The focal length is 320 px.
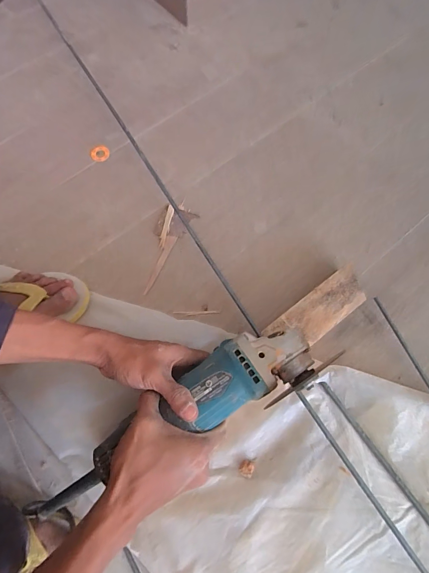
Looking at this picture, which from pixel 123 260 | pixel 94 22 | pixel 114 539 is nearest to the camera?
pixel 114 539

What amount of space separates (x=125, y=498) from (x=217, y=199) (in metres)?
0.430

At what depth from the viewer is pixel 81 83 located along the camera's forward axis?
61.7cm

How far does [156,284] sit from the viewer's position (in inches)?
18.95

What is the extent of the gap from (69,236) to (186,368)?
0.993 ft

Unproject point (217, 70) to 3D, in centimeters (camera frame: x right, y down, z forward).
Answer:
(0.5, -42.4, 63.3)

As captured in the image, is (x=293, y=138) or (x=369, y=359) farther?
(x=293, y=138)

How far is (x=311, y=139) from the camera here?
58.1cm

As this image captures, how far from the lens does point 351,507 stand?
1.220 ft

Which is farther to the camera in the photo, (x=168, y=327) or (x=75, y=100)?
(x=75, y=100)

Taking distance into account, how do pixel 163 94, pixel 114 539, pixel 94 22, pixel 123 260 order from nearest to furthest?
1. pixel 114 539
2. pixel 123 260
3. pixel 163 94
4. pixel 94 22

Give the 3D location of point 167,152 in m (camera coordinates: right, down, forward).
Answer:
(-0.083, -0.235, 0.566)

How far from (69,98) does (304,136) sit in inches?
17.74

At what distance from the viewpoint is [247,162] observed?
1.871ft

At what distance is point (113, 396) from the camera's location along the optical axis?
40.8 centimetres

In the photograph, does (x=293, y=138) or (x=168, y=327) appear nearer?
(x=168, y=327)

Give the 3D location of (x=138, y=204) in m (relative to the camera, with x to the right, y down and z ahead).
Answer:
(-0.126, -0.134, 0.528)

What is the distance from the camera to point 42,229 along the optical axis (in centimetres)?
51.6

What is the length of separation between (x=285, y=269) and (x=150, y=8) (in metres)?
0.670

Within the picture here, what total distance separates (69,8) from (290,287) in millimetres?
811

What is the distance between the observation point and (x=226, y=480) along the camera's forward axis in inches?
15.23

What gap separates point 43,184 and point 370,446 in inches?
24.76

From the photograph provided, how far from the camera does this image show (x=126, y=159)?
55.5 centimetres
